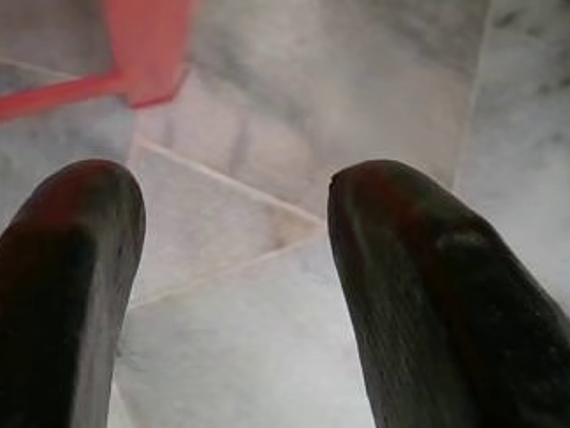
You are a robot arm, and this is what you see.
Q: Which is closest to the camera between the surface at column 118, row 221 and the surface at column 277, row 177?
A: the surface at column 118, row 221
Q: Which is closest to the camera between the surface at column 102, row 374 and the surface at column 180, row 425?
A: the surface at column 102, row 374
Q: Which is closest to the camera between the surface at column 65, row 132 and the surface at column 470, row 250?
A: the surface at column 470, row 250
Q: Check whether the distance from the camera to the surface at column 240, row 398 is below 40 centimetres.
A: no
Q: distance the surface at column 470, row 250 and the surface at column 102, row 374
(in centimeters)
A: roughly 3.8 centimetres
